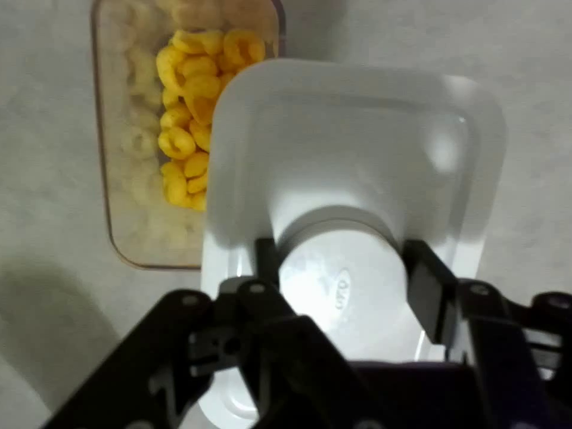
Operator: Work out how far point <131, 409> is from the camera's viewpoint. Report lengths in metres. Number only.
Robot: 0.080
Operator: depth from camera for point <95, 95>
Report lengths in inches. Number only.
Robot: 14.9
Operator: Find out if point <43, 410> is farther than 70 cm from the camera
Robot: No.
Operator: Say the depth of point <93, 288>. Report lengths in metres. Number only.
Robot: 0.421
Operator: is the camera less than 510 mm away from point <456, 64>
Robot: Yes.
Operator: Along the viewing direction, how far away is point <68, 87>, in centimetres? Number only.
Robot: 37.5
